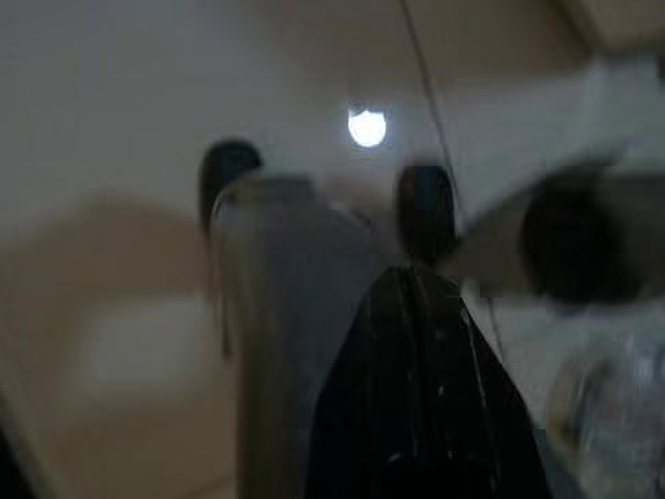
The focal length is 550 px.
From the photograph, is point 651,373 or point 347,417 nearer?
point 347,417

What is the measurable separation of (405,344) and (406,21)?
606 millimetres

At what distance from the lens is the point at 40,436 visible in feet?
1.93

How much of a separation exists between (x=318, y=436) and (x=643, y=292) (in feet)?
1.10

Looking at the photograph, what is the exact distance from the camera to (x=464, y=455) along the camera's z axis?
66 mm

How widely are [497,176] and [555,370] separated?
11.04 inches

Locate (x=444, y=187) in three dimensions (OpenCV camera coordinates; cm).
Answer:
(13.2, -7.4, 63.3)

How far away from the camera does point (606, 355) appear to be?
729 millimetres

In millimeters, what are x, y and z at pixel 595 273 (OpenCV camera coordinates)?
(166, 15, 332)

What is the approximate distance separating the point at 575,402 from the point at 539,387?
0.174 feet

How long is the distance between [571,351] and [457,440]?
2.421ft

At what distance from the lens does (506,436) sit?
70mm

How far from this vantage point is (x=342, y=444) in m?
0.07

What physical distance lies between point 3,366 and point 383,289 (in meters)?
0.59

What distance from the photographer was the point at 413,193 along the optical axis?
2.066 ft

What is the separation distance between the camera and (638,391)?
2.326 feet

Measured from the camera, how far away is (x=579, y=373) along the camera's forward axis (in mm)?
728

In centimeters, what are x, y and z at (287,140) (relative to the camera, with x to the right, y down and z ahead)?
(-4.9, -12.1, 60.6)

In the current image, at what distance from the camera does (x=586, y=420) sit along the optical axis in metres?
0.70
